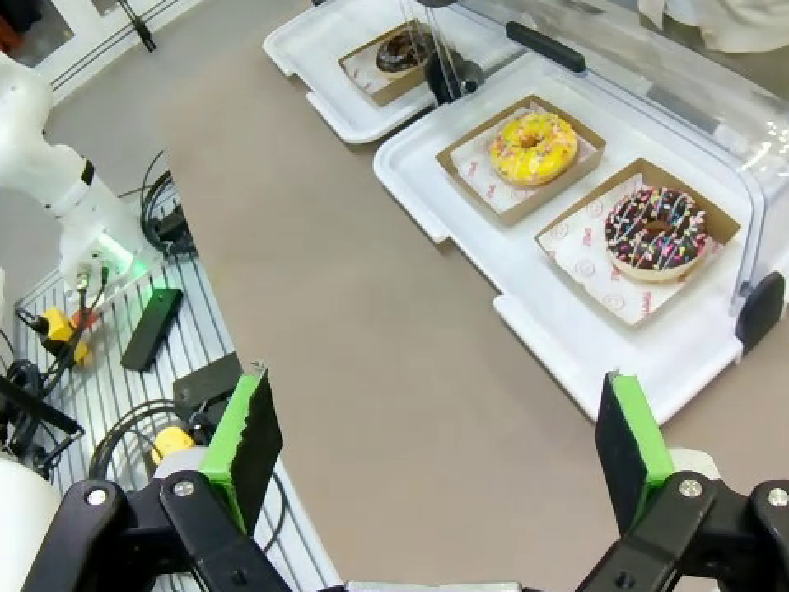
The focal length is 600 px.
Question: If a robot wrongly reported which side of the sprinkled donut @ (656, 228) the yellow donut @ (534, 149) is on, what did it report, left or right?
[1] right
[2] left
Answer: 1

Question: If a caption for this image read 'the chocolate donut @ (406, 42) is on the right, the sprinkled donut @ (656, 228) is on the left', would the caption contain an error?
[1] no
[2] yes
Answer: 2

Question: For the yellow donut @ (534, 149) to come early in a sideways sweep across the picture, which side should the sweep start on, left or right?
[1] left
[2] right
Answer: 2

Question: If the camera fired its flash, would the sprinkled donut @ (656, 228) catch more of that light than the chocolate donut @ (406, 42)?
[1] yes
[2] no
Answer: 1

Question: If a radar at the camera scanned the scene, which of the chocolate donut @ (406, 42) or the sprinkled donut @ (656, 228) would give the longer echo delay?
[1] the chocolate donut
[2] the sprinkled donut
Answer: 1

